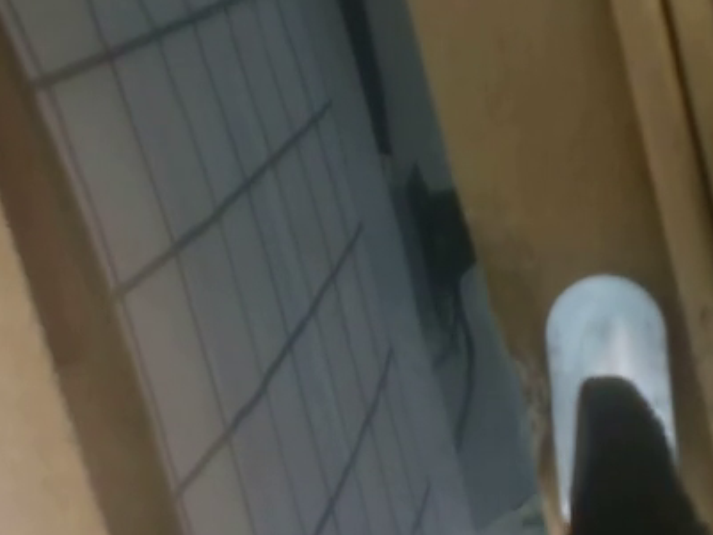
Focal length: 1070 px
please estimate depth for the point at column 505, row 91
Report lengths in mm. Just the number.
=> 141
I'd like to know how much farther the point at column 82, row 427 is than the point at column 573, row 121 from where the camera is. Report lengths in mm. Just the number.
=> 43
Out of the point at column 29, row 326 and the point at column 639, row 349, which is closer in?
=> point at column 639, row 349
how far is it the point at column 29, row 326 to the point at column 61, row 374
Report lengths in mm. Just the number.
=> 9
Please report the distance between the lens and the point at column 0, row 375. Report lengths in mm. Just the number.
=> 184
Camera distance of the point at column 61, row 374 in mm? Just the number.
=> 180
